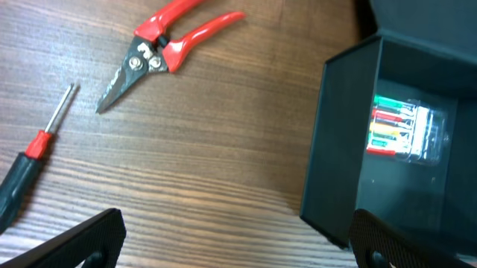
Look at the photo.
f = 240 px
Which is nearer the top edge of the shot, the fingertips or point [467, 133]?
point [467, 133]
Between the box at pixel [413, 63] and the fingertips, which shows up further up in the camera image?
the box at pixel [413, 63]
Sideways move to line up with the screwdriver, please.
left by 18.3 cm
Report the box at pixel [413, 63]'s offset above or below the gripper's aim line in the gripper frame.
up by 3.1 cm
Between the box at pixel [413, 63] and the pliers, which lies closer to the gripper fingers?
the pliers
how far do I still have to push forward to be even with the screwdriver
approximately 9.8 cm
